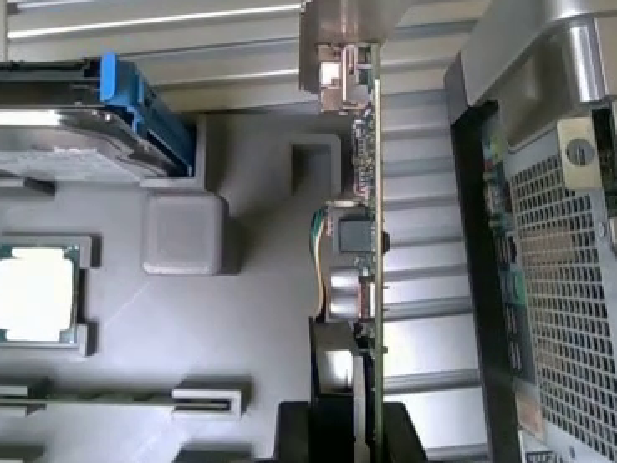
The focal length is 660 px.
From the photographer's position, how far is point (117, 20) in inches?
15.10

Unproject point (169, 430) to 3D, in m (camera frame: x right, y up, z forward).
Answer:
(-0.073, -0.104, 0.351)

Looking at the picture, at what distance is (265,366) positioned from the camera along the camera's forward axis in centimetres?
36.0

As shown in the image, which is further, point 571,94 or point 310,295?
point 310,295

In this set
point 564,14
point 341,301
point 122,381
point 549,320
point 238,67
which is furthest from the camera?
point 238,67

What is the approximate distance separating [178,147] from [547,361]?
0.190 metres

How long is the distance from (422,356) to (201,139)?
16.6cm

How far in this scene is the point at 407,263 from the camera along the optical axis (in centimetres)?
36.9

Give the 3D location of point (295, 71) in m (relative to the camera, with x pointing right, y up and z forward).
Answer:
(-0.008, 0.094, 0.379)

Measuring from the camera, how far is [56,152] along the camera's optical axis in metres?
0.267

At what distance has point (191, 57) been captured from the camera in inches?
15.02

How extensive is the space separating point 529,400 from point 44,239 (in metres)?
0.262

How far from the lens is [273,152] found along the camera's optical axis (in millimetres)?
368

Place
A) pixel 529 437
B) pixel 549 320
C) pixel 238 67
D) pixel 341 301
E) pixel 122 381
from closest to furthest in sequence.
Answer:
pixel 341 301 → pixel 549 320 → pixel 529 437 → pixel 122 381 → pixel 238 67

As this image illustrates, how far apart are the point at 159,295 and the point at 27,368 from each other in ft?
0.261

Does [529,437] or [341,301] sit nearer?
[341,301]

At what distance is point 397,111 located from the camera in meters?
0.375

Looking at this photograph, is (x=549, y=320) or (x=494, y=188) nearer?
(x=549, y=320)

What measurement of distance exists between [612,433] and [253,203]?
208mm

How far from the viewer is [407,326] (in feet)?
1.204

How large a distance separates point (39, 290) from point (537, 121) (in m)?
0.259

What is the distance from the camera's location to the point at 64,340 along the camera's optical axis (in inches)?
13.65

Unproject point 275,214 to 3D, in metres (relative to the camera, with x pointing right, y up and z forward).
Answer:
(-0.019, 0.010, 0.365)
